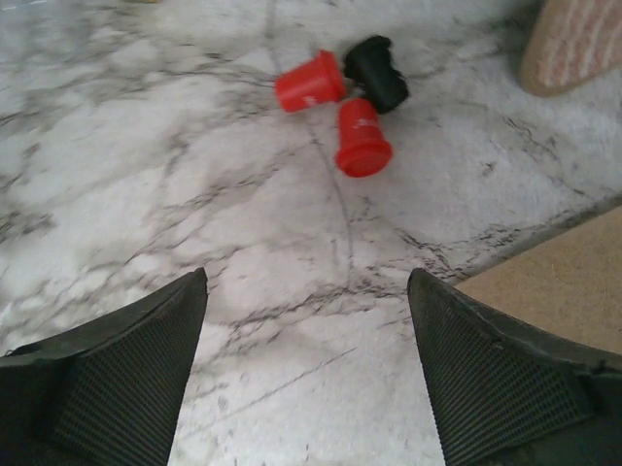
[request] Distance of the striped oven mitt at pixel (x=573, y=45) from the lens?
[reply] 218mm
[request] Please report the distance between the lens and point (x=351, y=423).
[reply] 235mm
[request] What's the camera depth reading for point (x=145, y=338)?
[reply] 94mm
